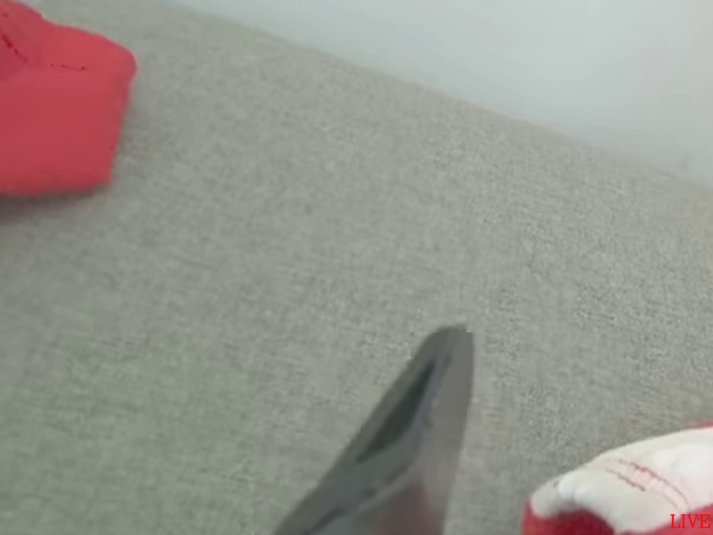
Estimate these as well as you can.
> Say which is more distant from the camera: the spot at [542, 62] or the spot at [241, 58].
the spot at [542, 62]
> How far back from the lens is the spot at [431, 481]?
9.1 cm
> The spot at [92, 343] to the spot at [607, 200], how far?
18.1 cm
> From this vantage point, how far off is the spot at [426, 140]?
30.1 cm
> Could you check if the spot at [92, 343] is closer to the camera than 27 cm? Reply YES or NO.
YES
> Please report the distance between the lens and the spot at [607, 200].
29.5 cm
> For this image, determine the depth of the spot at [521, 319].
22.9 cm
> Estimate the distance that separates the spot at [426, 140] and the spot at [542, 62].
19.2 cm
